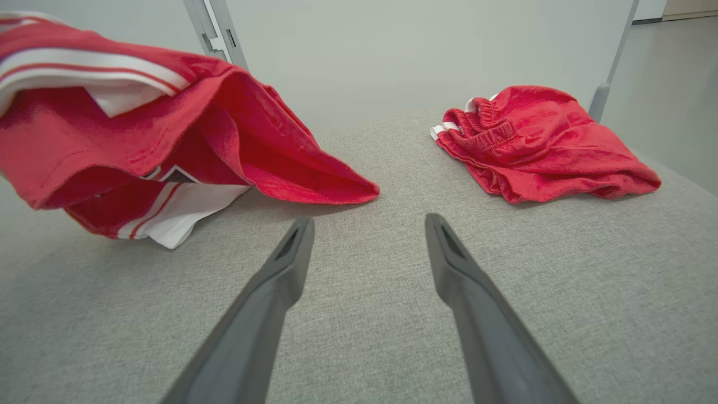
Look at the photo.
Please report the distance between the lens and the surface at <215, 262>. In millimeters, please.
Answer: I'd estimate 224 millimeters.
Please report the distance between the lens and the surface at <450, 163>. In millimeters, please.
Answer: I'd estimate 298 millimeters.
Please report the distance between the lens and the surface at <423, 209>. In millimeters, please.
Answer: I'd estimate 245 millimeters.
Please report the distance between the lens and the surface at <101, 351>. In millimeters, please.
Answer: I'd estimate 177 millimeters.
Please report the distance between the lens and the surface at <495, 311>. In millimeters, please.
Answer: I'd estimate 67 millimeters.
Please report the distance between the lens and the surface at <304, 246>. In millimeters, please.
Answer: I'd estimate 96 millimeters.
